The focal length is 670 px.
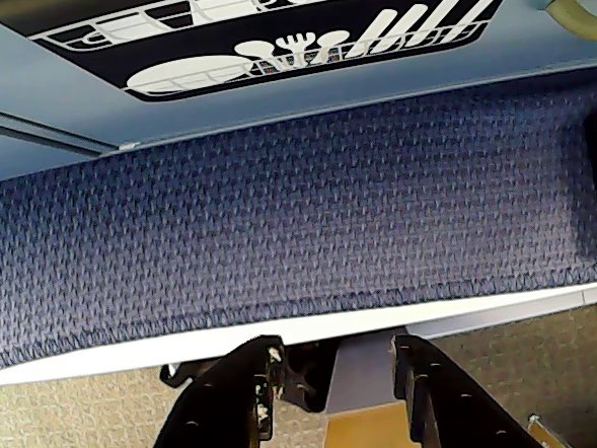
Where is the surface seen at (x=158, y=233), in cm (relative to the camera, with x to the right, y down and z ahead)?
(-7.4, 0.5, 35.4)

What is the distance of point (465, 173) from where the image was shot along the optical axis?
1.123 feet

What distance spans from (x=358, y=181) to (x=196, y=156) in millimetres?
85

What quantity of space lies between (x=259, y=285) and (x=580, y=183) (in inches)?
7.06

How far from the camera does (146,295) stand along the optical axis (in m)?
0.359

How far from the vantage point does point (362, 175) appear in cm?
34.5

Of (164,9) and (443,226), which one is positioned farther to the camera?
(443,226)

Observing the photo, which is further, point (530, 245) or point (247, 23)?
point (530, 245)

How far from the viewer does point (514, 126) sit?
33.8cm

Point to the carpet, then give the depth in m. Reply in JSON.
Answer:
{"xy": [289, 237], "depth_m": 0.352}

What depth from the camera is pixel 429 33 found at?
0.796 feet

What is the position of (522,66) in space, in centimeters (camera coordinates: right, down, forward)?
(11.3, -8.0, 32.5)

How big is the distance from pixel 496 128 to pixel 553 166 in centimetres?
3.8

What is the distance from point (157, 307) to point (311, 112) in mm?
133

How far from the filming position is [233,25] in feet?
0.644

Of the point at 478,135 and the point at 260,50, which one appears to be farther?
the point at 478,135

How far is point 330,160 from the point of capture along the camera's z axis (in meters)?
0.345

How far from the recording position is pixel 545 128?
0.338 metres
